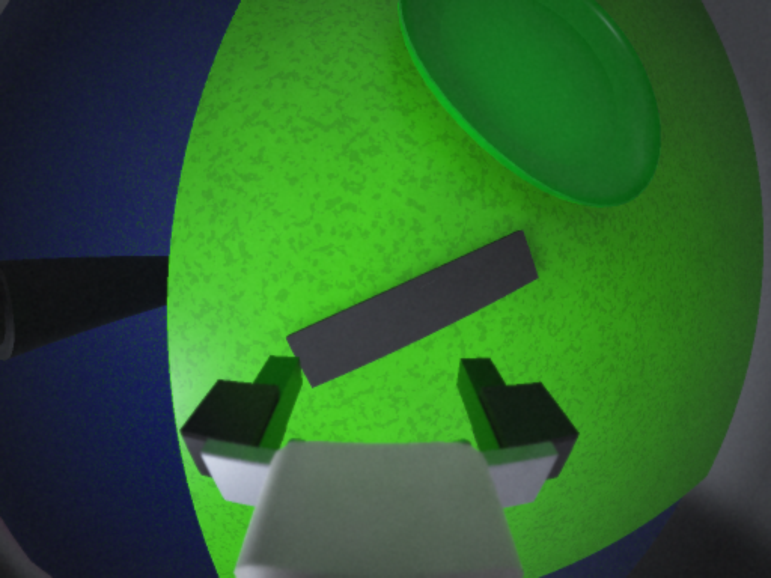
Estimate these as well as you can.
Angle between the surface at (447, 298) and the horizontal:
0 degrees
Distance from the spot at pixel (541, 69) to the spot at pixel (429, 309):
20 centimetres
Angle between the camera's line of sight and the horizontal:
80 degrees
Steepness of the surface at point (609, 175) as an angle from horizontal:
25 degrees
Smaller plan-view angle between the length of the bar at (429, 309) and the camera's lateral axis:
24 degrees
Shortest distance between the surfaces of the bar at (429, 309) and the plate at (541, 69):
3 centimetres
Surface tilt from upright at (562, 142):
90 degrees
